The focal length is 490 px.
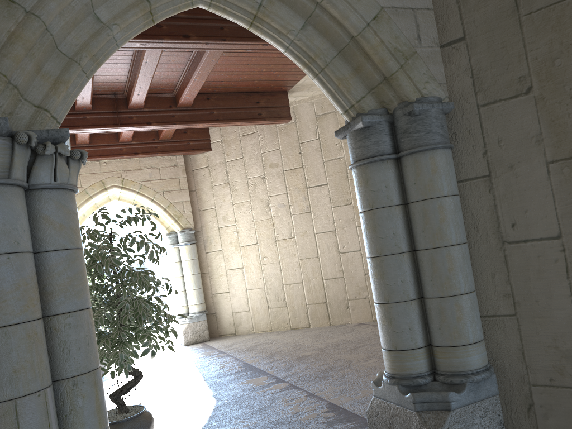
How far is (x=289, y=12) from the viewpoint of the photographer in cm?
229

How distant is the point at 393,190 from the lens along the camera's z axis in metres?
2.40

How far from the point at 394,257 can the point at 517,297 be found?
610 mm

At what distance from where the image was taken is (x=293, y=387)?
4.24 m

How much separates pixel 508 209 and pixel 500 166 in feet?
0.68

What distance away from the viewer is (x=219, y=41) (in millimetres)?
4036

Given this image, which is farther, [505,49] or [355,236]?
[355,236]

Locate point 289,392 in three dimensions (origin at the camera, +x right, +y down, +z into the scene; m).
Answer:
(0.03, 1.29, 4.10)

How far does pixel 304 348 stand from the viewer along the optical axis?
5838 mm

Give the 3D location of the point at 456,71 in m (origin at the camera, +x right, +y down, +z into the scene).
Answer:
(0.84, -0.82, 2.45)

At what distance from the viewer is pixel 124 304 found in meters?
3.06

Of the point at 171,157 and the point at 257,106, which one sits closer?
the point at 257,106

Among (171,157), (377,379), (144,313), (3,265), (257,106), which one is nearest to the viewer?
(3,265)

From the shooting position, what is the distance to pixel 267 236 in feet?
24.7

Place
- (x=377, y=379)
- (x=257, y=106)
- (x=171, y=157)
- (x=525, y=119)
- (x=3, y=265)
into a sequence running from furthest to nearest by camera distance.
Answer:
(x=171, y=157) > (x=257, y=106) > (x=377, y=379) > (x=525, y=119) > (x=3, y=265)

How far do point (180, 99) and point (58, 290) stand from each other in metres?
4.56

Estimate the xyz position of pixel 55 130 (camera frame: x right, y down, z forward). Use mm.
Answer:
(-854, -397, 1834)

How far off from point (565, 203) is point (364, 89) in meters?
1.05

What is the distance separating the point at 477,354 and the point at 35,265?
191 centimetres

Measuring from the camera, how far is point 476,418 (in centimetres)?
226

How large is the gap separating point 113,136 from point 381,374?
5.93 m

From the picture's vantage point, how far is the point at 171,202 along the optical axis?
7.65 metres

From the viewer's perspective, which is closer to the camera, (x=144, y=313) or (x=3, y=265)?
(x=3, y=265)
